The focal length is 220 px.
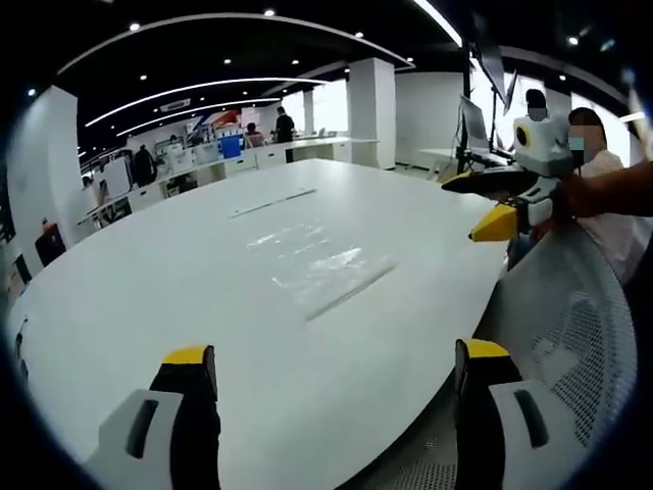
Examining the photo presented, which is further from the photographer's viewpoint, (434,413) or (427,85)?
(427,85)

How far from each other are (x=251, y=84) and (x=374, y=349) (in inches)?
291.55

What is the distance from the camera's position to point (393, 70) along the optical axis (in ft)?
11.728

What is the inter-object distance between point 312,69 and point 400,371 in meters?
6.313

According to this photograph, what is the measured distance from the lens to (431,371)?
0.576ft

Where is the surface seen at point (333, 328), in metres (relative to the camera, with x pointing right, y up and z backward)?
(0.001, -0.094, -0.236)

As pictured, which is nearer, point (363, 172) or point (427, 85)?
point (363, 172)

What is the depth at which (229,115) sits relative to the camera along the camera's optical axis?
543.9 centimetres

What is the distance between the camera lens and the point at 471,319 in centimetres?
22.5

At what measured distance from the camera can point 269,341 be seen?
0.219 meters

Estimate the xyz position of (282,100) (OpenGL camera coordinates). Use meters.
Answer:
(-1.757, 5.068, -6.141)

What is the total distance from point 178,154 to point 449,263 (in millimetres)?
2491

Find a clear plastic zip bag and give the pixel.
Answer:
(316, 263)

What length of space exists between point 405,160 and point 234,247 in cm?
523.6

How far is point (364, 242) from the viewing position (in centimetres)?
40.1

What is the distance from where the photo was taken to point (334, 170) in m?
0.992

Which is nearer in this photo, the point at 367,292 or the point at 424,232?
the point at 367,292

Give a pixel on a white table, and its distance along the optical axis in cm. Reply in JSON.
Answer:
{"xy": [204, 286], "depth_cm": 29.9}

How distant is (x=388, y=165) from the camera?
4495 millimetres
